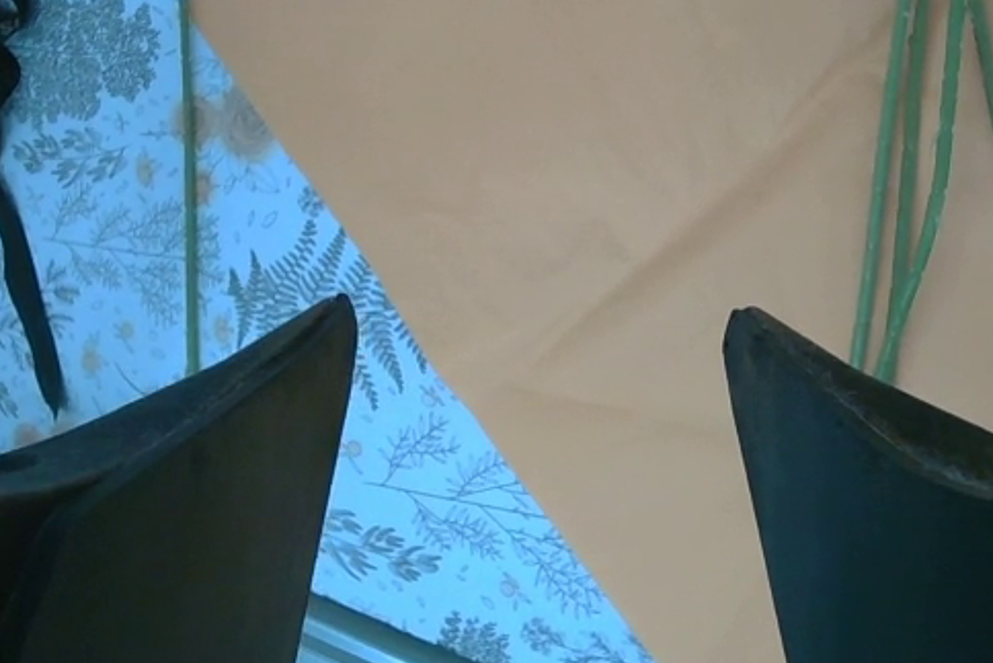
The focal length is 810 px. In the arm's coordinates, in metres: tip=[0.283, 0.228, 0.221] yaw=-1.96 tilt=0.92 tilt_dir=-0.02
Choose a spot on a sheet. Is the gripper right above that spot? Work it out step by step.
Sheet: pixel (442, 544)
Where the gripper would land: (759, 252)
Error right in the image: about -0.157 m
Error up in the image: about -0.153 m
Image right, in the arm's axes = (cos(yaw), sin(yaw)) = (cos(-1.96), sin(-1.96)) = (-0.379, -0.925)
Image up, in the arm's axes = (-sin(yaw), cos(yaw)) = (0.925, -0.379)
Move = error right * image right + error up * image up = -0.157 * (-0.379, -0.925) + (-0.153) * (0.925, -0.379) = (-0.082, 0.203) m
Goal = tip + move = (0.283, 0.228) + (-0.082, 0.203) = (0.201, 0.431) m
Distance to move = sqrt((-0.082)^2 + 0.203^2) = 0.219 m
Lined up (within 0.02 m)? 0.219 >= 0.02, so no
